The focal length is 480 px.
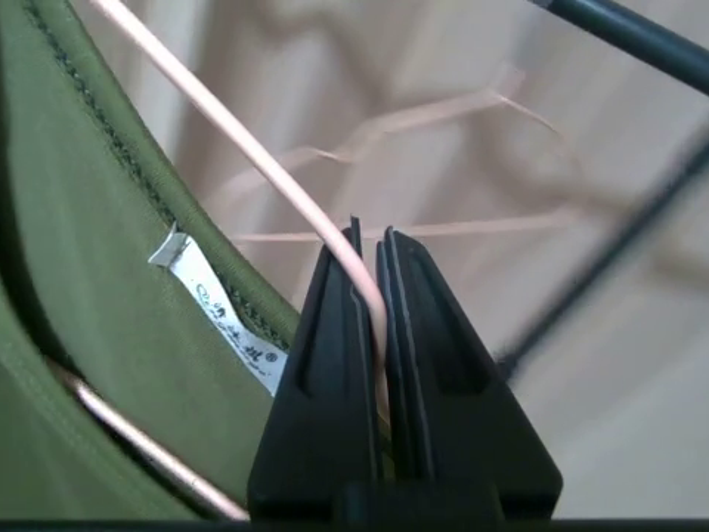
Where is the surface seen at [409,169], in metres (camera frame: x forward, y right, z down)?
(0.604, 0.070, -0.122)

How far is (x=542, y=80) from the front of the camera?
50.2 centimetres

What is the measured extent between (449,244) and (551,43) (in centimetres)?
26.0

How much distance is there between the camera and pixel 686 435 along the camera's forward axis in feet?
2.246

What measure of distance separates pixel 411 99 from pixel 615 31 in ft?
0.900

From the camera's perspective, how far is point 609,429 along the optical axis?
2.372 ft

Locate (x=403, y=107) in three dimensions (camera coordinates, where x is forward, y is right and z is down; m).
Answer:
(0.563, 0.058, -0.187)

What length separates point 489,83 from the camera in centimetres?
52.2

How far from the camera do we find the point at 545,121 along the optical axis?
522mm

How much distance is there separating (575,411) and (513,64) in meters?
0.510

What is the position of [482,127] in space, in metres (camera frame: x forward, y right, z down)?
(0.548, 0.146, -0.157)

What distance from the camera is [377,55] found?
0.539 metres

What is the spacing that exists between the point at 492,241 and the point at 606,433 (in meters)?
0.372

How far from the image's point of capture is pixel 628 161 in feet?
1.692

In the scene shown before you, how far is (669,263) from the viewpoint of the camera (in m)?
0.562

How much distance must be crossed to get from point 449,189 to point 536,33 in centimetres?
19.4

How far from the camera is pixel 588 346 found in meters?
0.653

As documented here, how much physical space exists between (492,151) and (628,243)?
23.0cm
